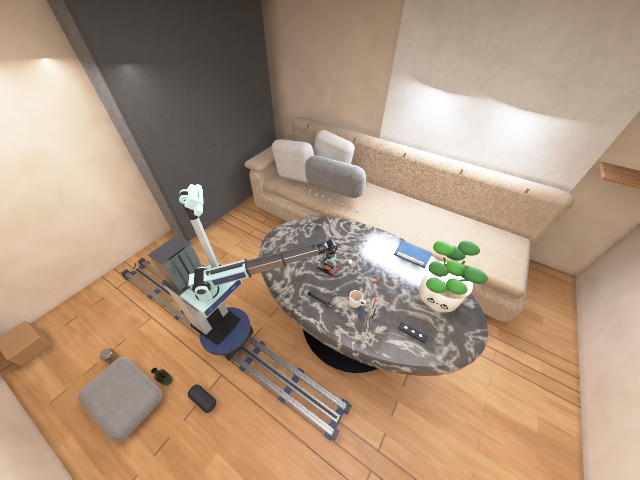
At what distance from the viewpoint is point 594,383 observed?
2.165m

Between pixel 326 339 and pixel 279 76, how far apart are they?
3.521 meters

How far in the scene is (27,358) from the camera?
2.325m

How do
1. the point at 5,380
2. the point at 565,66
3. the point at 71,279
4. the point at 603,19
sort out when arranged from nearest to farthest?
the point at 603,19
the point at 565,66
the point at 5,380
the point at 71,279

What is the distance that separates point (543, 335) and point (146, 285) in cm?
416.8

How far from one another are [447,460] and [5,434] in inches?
118.04

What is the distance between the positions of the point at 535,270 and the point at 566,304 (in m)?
0.463

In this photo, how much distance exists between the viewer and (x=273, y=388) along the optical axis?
7.256 feet

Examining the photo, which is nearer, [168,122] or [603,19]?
[603,19]

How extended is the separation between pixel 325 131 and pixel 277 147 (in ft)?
2.018

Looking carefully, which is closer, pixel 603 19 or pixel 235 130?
pixel 603 19

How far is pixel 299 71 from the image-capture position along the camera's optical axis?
135.42 inches

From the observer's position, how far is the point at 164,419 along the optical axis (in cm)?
208.4

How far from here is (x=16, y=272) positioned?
2.362 m

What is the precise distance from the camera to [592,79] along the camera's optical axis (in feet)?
6.718

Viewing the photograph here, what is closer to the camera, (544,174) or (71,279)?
(544,174)

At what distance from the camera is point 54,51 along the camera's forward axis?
2026mm

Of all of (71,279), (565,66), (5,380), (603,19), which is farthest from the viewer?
(71,279)

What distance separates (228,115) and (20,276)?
99.81 inches

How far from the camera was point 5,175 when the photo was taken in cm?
206.9

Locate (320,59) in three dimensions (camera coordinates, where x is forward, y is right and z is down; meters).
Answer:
(3.198, 0.006, -2.183)

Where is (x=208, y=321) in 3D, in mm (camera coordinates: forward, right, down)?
(2244, -946, 691)

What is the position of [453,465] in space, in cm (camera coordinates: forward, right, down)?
(192.0, 96.9, 163.7)
